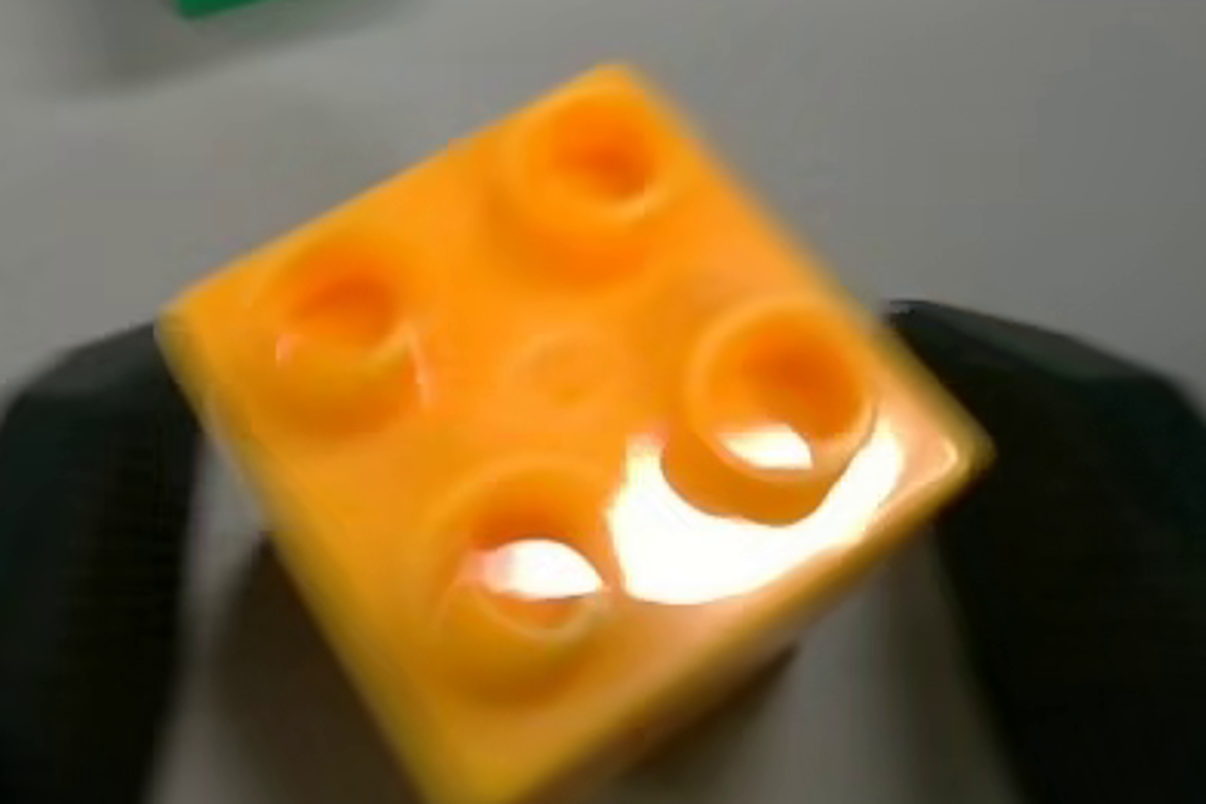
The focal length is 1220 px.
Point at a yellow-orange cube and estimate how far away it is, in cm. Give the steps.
Pixel: (566, 437)
Opposite edges: (388, 184), (743, 673)
Apparent span = sqrt((743 - 388)**2 + (673 - 184)**2) = 604 px
Real span ~ 3.6 cm
Depth = focal length * real span / apparent span = 1220 * 3.6 / 604 = 7.3 cm
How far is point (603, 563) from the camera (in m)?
0.066
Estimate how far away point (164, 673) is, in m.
0.082
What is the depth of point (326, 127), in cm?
11.5
